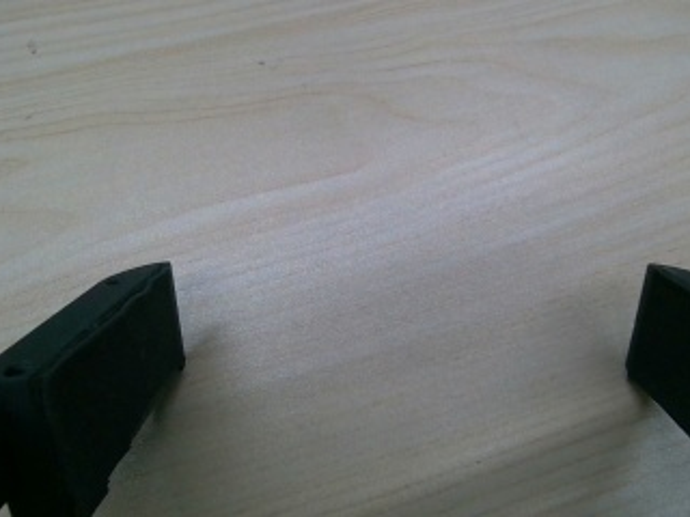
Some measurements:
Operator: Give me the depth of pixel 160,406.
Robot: 3.7 in
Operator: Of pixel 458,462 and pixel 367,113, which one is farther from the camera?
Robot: Pixel 367,113
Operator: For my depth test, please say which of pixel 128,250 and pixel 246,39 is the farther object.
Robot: Pixel 246,39
